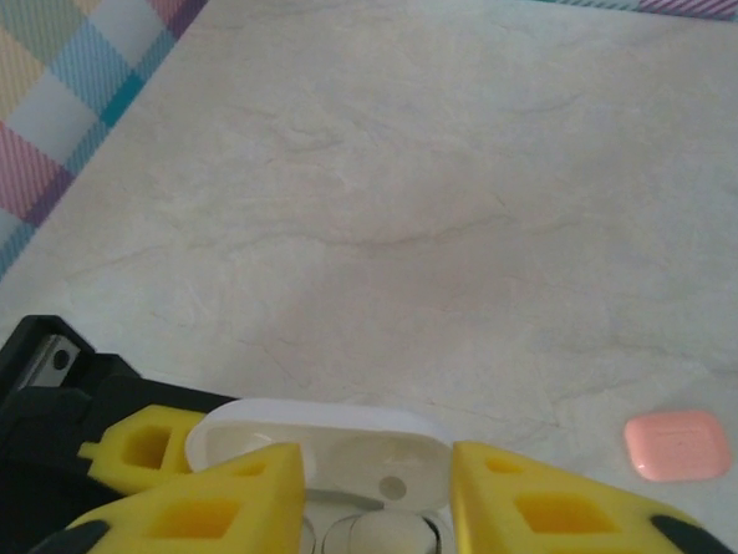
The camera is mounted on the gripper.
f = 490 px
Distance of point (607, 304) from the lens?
39.3 cm, roughly.
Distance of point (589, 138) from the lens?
It's roughly 45.7 cm from the lens.
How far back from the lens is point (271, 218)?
Somewhere near 51.4 cm.
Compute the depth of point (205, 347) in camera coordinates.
I'd say 47.1 cm.
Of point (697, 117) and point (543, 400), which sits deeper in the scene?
Probably point (697, 117).
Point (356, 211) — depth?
Roughly 49.1 cm from the viewpoint.
